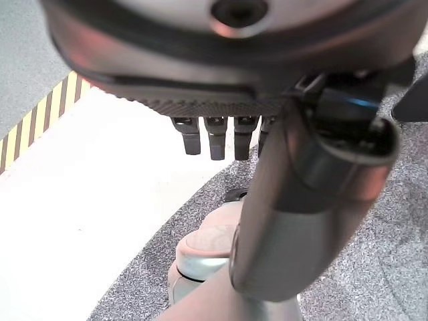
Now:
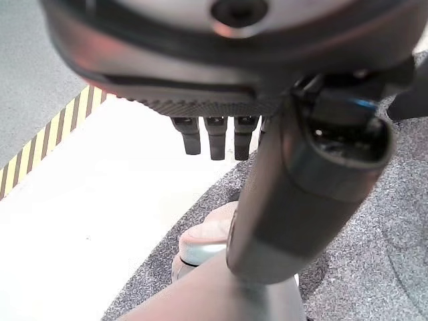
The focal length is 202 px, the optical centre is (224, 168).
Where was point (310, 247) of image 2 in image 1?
on the gripper
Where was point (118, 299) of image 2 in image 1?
[111, 289]
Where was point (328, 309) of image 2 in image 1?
[316, 305]
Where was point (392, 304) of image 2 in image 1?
[377, 302]
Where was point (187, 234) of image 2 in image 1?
[185, 243]
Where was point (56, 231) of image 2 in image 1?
[47, 221]
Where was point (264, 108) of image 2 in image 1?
on the gripper
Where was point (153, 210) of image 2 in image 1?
[147, 204]
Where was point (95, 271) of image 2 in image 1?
[88, 263]
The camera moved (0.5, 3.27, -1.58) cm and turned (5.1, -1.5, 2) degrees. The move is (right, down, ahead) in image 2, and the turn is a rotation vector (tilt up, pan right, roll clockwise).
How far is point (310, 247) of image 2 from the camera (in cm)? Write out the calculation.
Same point in image 1: it moves with the camera, so can't triangulate
Depth ≈ 6.7 cm
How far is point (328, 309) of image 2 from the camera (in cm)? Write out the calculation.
Same point in image 1: (316, 305)
Lens distortion: small
Corrected for the turn = (316, 305) rotated by (-5.1, 1.5, -2) degrees = (335, 331)
Shift in y = 331 − 309 = 22 px
Pixels from centre = 331 − 168 = 163 px
Depth = (focal length × move down − pixels from centre × move ahead) / shift = (202 × 3.27 − 163 × (-1.58)) / 22 = (660.54 − (-257.54)) / 22 = 918.08 / 22 = 41.7 cm
